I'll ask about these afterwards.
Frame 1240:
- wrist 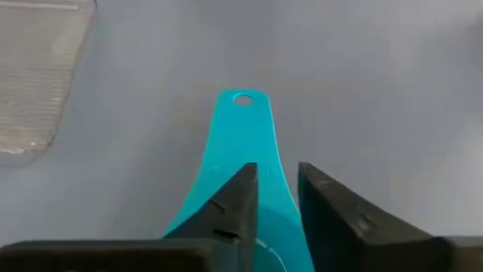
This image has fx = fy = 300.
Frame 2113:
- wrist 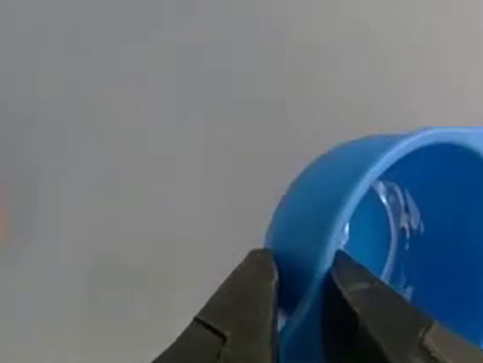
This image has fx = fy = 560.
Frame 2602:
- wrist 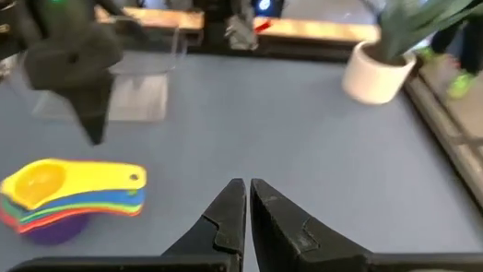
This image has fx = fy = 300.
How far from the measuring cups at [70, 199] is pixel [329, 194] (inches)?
About 12.1 in

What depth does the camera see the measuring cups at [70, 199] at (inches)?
About 11.0 in

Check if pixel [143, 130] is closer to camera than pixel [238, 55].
Yes

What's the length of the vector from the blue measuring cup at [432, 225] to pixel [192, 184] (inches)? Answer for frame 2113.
About 4.6 in

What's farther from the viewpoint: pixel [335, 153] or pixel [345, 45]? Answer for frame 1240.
Pixel [345, 45]

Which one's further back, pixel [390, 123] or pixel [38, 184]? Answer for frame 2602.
Pixel [390, 123]

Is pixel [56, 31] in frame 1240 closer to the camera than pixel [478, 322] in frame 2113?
No

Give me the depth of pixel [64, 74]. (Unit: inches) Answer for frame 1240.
About 6.9 in

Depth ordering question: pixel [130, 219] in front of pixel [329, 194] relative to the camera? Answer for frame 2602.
Yes

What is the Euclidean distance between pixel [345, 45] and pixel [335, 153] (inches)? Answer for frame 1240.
About 3.1 in

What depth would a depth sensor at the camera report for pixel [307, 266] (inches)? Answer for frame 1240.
About 3.7 in

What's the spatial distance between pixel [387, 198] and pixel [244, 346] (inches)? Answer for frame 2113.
About 2.6 in

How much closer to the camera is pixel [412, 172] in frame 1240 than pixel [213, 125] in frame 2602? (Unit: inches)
12.2 in

